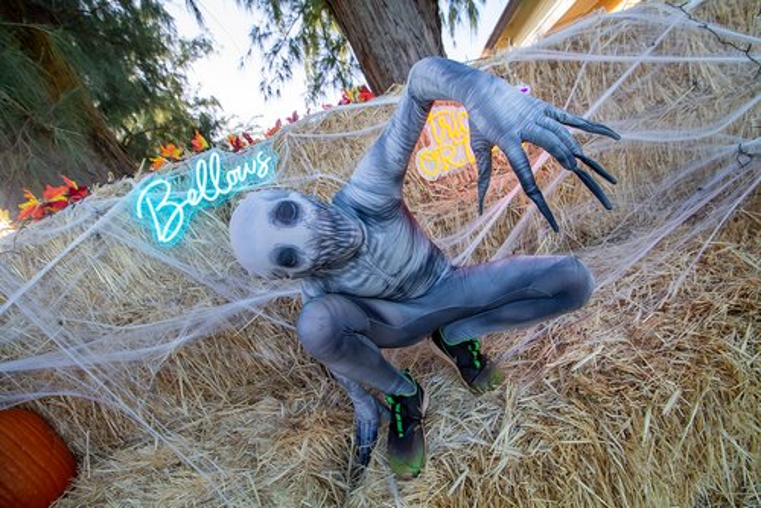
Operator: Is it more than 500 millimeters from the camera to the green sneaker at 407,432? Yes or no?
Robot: Yes.
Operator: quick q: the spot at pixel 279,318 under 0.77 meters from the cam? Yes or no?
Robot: No.
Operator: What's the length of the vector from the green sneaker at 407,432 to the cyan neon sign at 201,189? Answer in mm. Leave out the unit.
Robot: 1041
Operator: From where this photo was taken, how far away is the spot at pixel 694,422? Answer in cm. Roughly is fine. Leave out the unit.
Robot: 105
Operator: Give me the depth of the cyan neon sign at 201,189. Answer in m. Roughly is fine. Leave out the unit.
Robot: 1.70
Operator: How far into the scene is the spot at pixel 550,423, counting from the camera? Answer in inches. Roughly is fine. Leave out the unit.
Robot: 42
